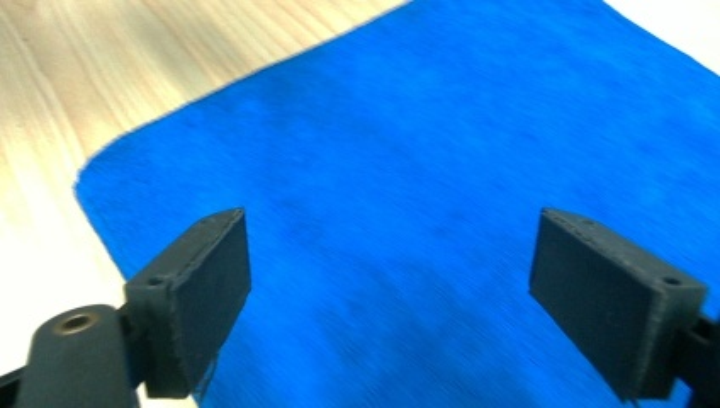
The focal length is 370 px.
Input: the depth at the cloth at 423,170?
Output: 16.7cm
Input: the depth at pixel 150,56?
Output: 20.2cm
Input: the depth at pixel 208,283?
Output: 7.4cm
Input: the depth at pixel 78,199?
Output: 15.4cm
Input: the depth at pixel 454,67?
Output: 20.0cm
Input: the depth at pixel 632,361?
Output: 6.5cm
